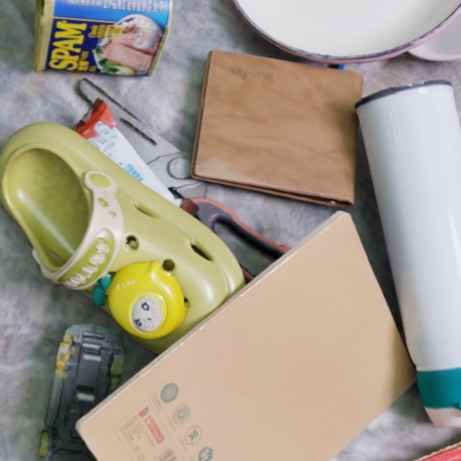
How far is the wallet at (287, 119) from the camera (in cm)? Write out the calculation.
Edge pixels: (198, 115), (357, 141)
Physical size ≈ 11.2 cm
Apparent size = √((357 - 198)² + (141 - 115)²) = 161 px
Focal length ≈ 920 px
Distance from the camera = focal length · physical size / apparent size = 920 · 11.2 / 161 = 64.0 cm
